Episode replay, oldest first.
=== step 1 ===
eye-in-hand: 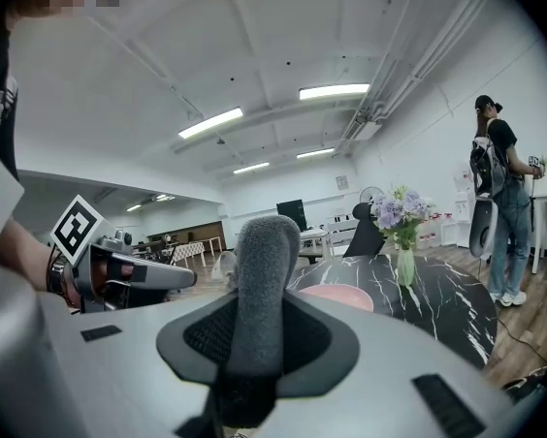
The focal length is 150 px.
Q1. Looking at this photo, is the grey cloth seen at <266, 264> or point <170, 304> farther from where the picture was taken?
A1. The grey cloth seen at <266, 264>

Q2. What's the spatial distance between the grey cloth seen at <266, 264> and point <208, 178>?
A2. Approximately 5.76 m

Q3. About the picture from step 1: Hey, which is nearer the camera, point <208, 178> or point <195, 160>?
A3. Point <195, 160>

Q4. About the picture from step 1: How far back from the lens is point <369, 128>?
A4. Approximately 3.22 m

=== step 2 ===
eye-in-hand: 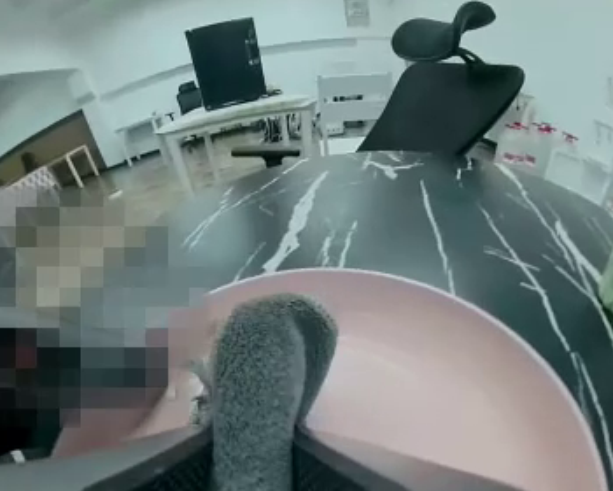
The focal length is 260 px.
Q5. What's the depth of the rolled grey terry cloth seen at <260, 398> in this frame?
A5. Approximately 0.08 m

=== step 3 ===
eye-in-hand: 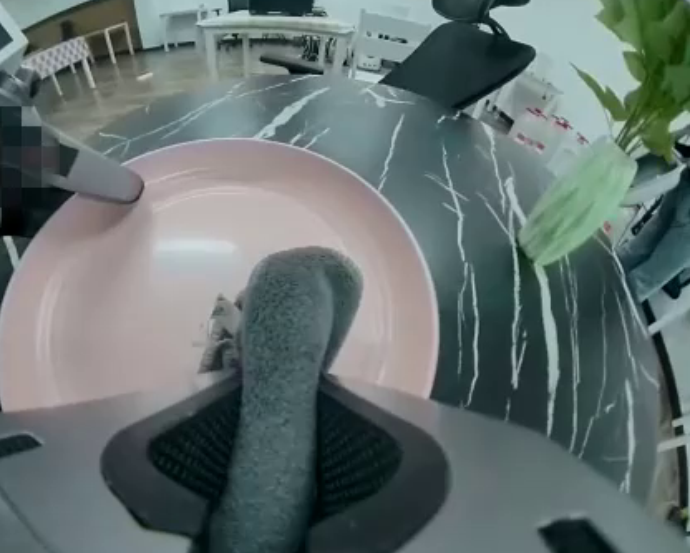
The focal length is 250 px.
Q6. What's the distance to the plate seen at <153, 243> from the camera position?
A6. Approximately 0.14 m

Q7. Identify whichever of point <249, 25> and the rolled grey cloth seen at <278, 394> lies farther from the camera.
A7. Point <249, 25>

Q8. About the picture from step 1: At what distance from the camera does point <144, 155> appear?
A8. Approximately 2.62 m

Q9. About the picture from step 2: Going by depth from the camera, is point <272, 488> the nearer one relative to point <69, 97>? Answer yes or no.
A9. Yes

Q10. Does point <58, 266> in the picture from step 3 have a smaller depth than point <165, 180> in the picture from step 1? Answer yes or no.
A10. Yes

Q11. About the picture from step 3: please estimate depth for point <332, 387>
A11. Approximately 0.10 m

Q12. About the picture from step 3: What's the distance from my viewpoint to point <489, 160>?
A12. Approximately 0.33 m

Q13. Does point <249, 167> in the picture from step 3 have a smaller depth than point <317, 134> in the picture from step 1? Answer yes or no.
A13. Yes

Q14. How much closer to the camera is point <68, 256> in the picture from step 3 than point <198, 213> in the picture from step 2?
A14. 0.24 m

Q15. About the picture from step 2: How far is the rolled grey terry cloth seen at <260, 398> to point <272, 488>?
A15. Approximately 0.03 m

